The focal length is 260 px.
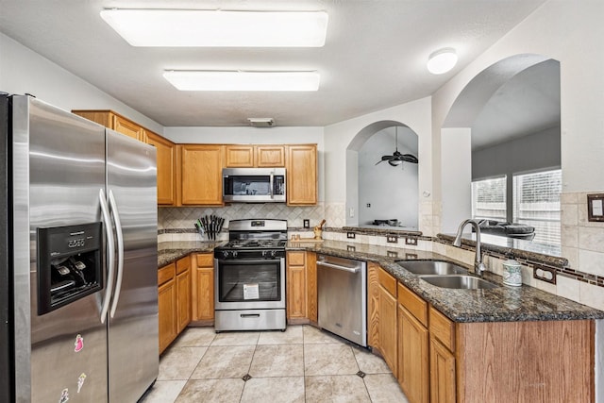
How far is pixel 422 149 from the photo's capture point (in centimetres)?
271

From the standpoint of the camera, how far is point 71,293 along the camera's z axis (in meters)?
1.22

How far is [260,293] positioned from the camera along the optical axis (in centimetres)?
283

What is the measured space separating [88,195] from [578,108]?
7.99 ft

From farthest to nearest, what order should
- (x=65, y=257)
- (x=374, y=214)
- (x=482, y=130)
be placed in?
(x=374, y=214), (x=482, y=130), (x=65, y=257)

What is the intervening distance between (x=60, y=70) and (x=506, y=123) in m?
5.67

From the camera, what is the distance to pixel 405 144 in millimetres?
6840

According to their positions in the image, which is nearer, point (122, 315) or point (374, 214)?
point (122, 315)

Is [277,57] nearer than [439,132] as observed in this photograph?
Yes

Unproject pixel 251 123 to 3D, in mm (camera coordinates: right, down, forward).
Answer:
(-639, -991, 3330)

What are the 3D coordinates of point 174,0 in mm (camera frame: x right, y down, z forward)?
(-658, -1035, 1355)

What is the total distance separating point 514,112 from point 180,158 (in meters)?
4.83

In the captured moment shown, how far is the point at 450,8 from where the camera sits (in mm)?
1453

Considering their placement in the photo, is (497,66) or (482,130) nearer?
(497,66)

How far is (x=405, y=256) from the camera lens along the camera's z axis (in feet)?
7.67

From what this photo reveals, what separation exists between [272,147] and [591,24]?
2.70 m

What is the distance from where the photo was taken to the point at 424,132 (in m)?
2.69

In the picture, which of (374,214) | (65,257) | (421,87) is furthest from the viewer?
(374,214)

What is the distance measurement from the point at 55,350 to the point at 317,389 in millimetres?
1608

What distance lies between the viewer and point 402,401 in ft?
5.96

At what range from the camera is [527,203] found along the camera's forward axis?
4.46m

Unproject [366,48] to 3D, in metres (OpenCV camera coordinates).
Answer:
(0.44, -1.05, 1.81)

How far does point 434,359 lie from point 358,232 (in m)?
1.83
